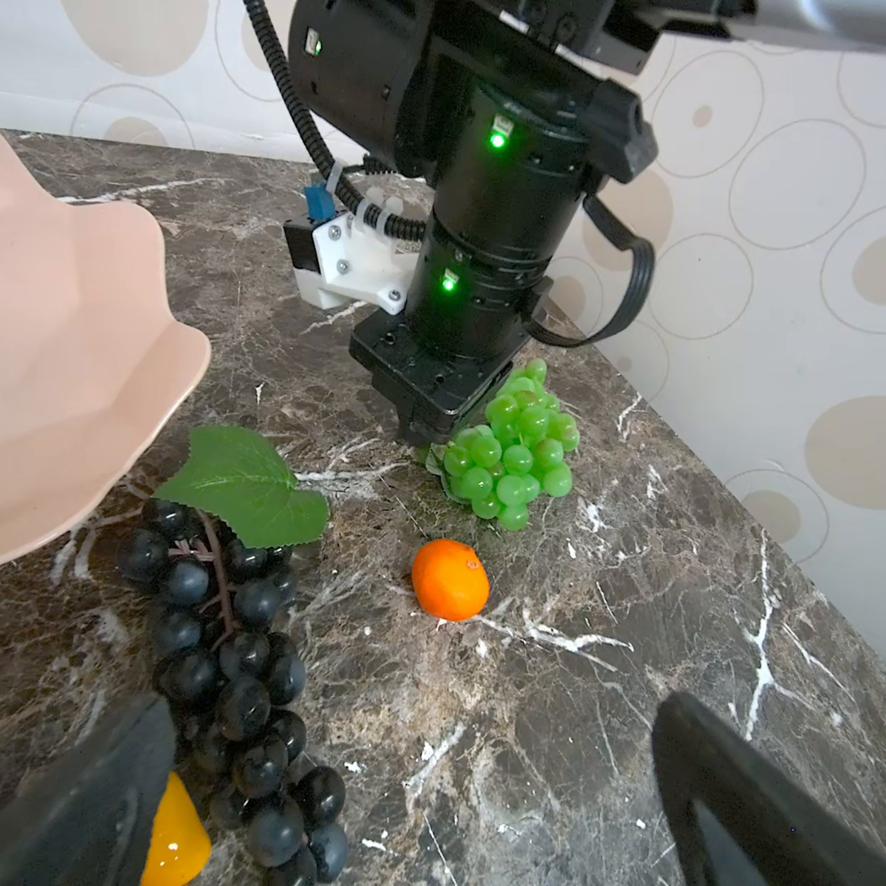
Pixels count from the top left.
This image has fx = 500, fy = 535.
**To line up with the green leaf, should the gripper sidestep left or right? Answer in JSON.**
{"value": "left"}

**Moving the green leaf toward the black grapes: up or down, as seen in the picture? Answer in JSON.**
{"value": "down"}

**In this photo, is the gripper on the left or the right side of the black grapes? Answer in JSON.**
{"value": "right"}

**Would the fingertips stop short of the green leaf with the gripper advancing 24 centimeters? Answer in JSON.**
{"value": false}

